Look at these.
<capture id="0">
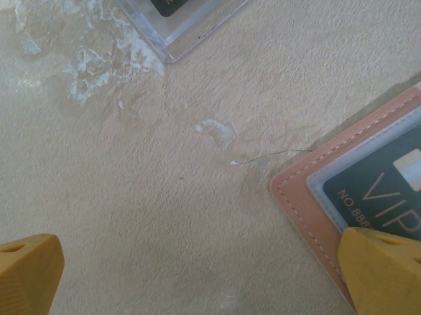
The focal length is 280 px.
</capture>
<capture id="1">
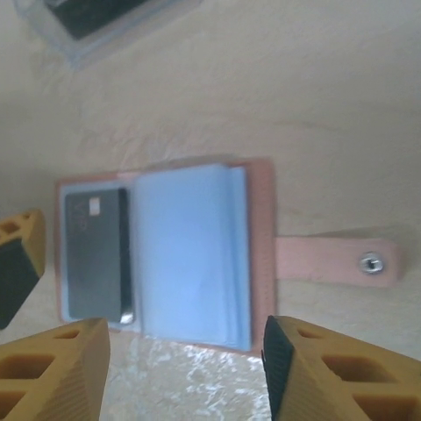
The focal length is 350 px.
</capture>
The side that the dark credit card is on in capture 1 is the left.
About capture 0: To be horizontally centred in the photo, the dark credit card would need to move left.
